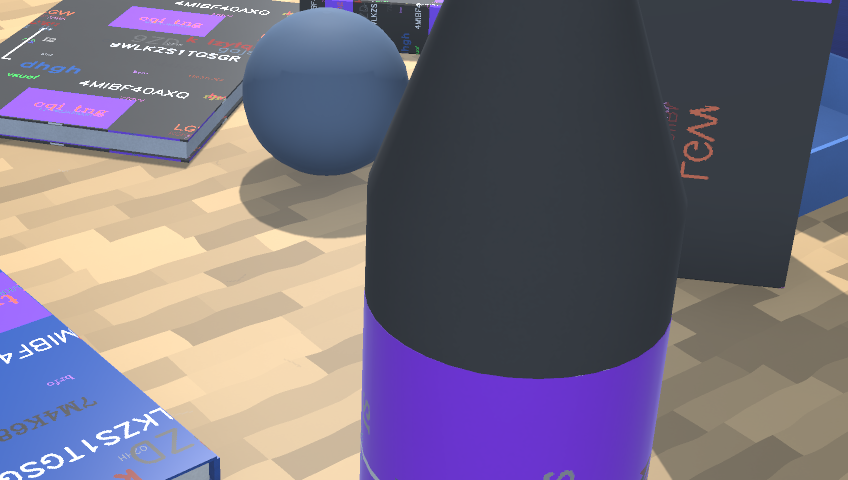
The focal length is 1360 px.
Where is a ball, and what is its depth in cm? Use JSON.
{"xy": [323, 90], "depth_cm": 52.9}
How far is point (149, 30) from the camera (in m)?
0.688
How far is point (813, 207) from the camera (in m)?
0.561
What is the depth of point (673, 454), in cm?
41.2
